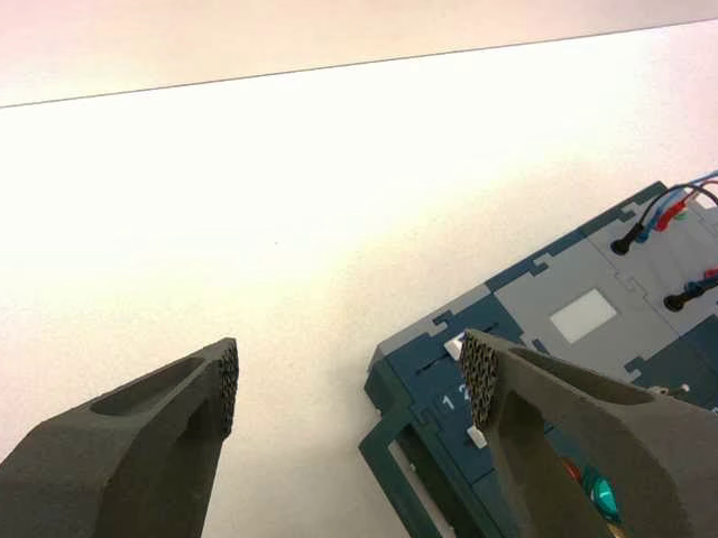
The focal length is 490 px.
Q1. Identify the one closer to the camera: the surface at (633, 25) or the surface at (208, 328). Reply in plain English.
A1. I'd say the surface at (208, 328).

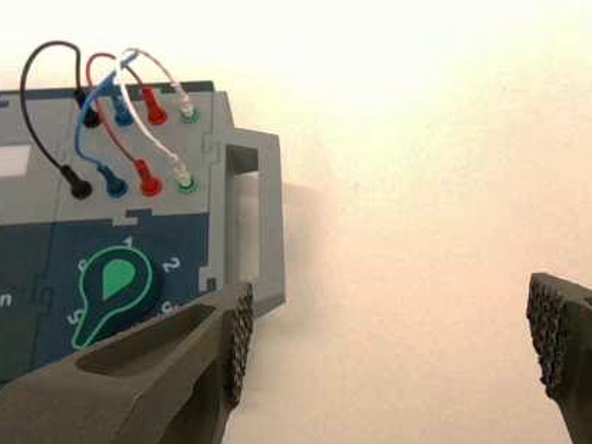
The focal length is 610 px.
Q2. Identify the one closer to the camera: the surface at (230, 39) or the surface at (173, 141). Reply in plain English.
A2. I'd say the surface at (173, 141).

